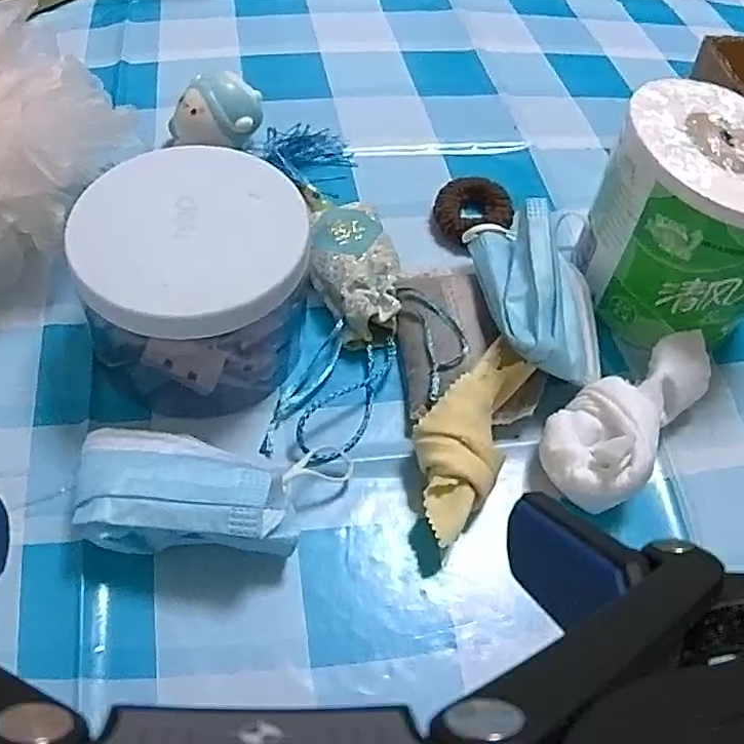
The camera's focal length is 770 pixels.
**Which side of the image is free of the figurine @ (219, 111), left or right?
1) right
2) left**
1) right

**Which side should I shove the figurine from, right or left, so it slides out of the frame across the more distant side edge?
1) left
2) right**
1) left

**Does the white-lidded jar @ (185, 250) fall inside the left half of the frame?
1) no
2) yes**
2) yes

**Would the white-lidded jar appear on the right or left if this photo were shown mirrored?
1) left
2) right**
2) right

